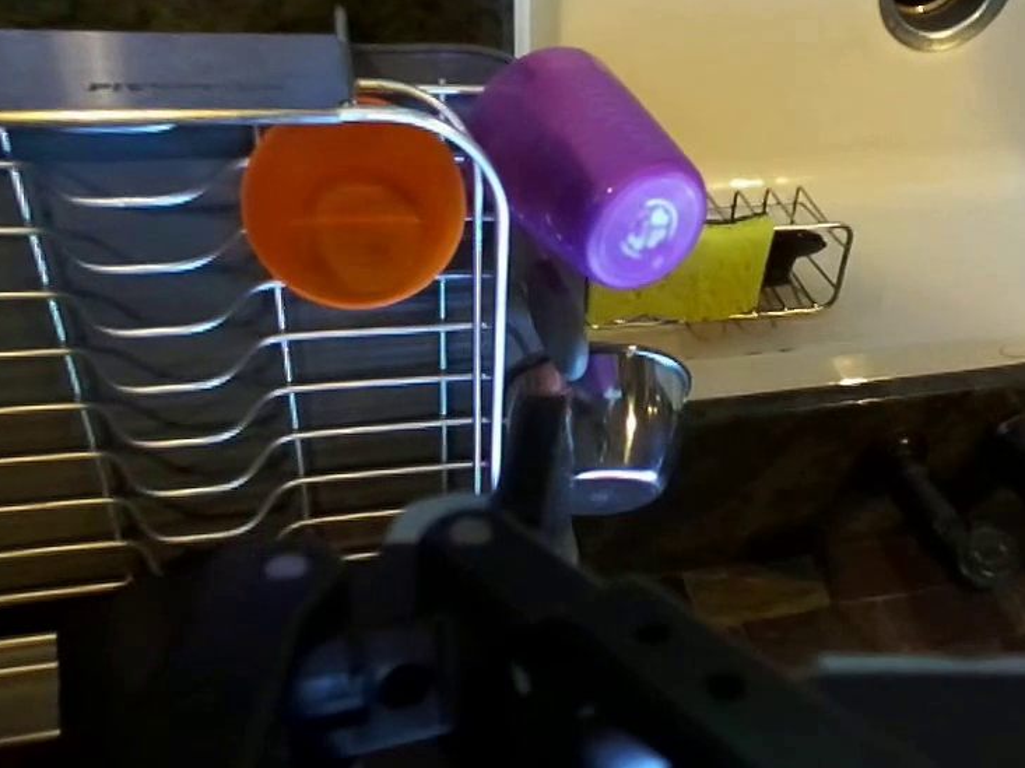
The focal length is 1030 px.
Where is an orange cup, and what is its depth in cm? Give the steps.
Position in the image: (355, 217)
Opposite edges: (241, 216), (466, 216)
Size in pixels = 466 - 241 = 225 px
True size ~ 7.8 cm
Distance = focal length * true size / size in pixels = 1030 * 7.8 / 225 = 35.7 cm
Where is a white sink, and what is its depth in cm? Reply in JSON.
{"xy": [1003, 126], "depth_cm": 85.3}
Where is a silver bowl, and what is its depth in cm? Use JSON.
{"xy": [635, 423], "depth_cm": 44.6}
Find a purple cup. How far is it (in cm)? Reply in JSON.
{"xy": [590, 169], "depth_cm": 36.9}
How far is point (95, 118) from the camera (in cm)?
32.3
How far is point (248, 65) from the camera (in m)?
0.358
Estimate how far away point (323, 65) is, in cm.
36.5
